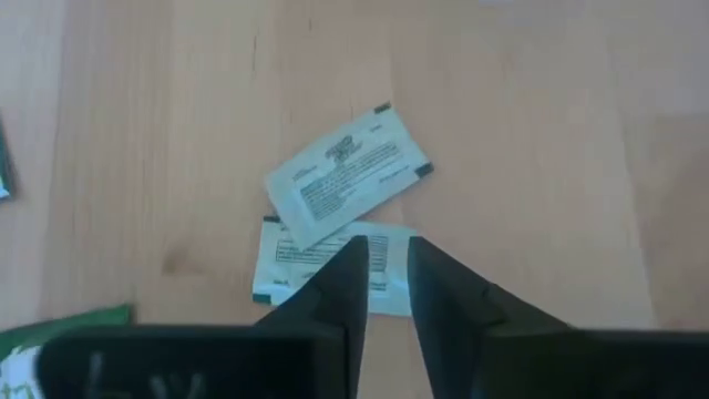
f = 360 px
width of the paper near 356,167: 0.03m
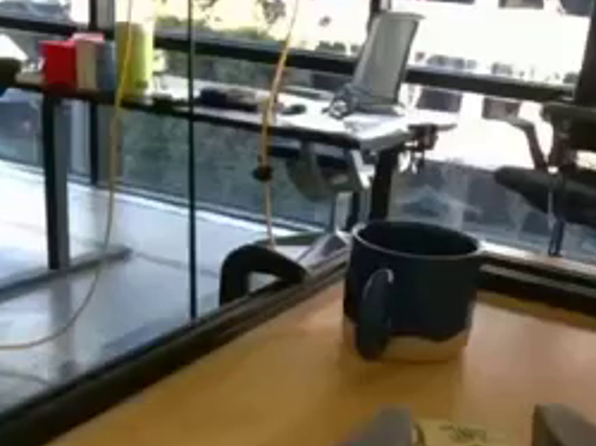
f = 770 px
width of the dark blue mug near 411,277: 0.10m
